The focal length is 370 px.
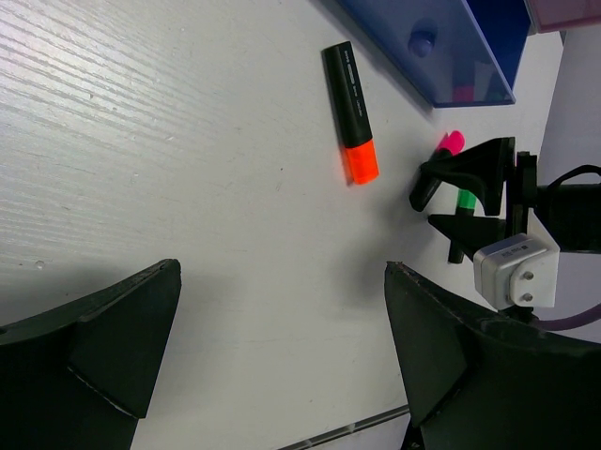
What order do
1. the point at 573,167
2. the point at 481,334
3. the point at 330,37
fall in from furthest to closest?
the point at 573,167 → the point at 330,37 → the point at 481,334

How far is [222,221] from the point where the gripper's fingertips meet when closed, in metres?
0.09

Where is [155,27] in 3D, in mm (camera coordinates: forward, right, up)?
(178, -67, 98)

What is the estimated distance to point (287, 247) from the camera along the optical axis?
266mm

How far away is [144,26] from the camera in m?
0.17

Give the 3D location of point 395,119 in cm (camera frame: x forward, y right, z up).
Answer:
(33.8, 9.4, 10.0)

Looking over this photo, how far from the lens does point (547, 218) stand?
0.29m

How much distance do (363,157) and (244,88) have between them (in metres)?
0.11

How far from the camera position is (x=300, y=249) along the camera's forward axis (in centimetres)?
27.6

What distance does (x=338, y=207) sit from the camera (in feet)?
0.98

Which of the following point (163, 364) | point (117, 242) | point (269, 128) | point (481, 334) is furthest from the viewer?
point (269, 128)

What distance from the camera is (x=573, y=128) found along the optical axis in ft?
2.37

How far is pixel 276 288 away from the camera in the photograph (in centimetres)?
26.5

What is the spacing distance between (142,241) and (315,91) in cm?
15.6

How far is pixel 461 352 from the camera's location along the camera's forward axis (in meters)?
0.08

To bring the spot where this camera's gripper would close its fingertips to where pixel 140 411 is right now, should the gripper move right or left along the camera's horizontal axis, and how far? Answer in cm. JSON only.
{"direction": "left", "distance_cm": 4.2}

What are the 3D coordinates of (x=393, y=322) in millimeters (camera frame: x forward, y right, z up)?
(135, 37, -34)

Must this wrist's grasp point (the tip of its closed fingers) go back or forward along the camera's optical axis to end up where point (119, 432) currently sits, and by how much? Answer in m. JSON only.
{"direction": "back", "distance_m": 0.049}

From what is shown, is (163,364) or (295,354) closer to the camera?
(163,364)

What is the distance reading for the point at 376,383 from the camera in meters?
0.39

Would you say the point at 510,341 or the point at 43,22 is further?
the point at 43,22

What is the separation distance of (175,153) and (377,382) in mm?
325

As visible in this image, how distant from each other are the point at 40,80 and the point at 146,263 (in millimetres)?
95

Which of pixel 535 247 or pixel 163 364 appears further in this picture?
pixel 535 247

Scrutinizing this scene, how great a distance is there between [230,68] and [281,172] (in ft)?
0.24

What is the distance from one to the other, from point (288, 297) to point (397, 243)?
15.3 cm

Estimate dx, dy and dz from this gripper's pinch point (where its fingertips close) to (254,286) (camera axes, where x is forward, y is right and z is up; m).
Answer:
(0.101, -0.021, -0.022)
